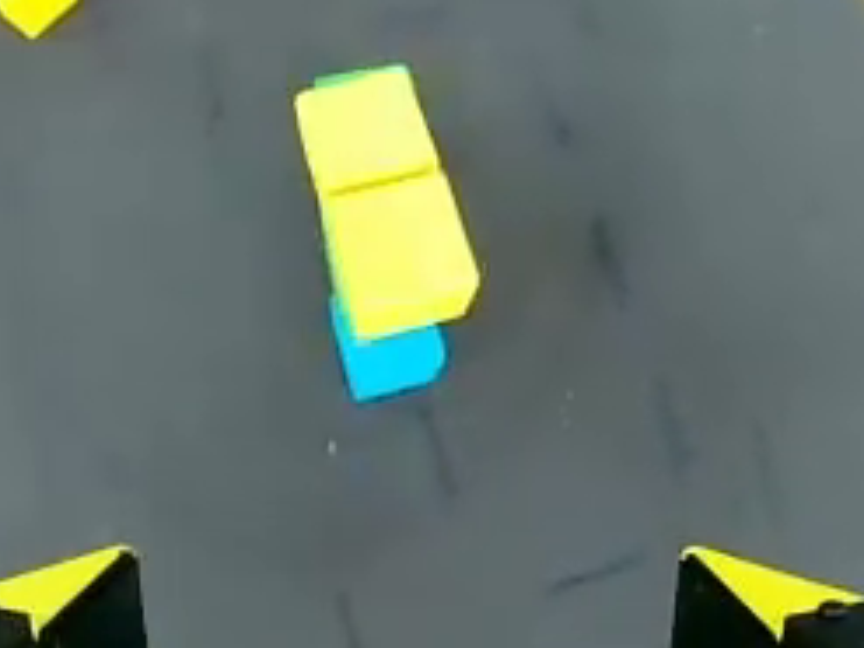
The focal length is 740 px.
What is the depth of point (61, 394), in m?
0.243
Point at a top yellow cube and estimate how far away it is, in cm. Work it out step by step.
Pixel: (362, 124)
Opposite edges: (306, 147), (421, 115)
Size in pixels = sqrt((421 - 306)^2 + (147 - 115)^2) = 119 px
Physical size ≈ 3.0 cm
Depth = focal length * physical size / size in pixels = 740 * 3.0 / 119 = 18.7 cm
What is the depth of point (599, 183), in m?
0.286
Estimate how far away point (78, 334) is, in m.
0.250
